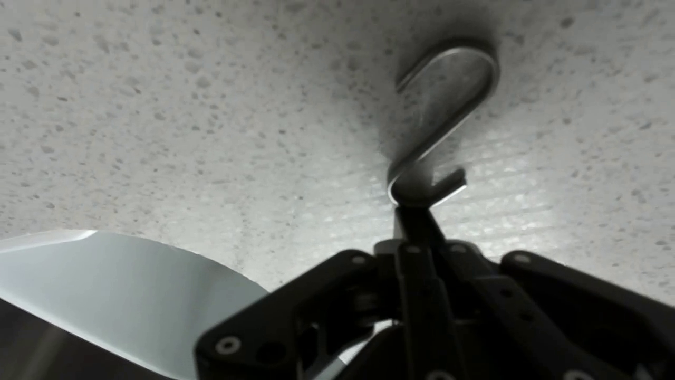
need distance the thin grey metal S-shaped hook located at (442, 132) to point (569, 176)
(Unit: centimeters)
The distance from the thin grey metal S-shaped hook located at (442, 132) to point (569, 176) is 5.4 centimeters.
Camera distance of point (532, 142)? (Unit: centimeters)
Point (532, 142) is at a depth of 13.5 centimeters.
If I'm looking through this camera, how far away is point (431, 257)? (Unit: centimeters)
Point (431, 257) appears at a camera distance of 12.4 centimeters.
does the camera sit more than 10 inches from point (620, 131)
No
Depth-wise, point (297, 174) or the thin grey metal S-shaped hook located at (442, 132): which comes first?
Measured from the camera, the closer of point (297, 174) and the thin grey metal S-shaped hook located at (442, 132) is the thin grey metal S-shaped hook located at (442, 132).
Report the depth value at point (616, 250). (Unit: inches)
The camera sees point (616, 250) at a depth of 7.0 inches.
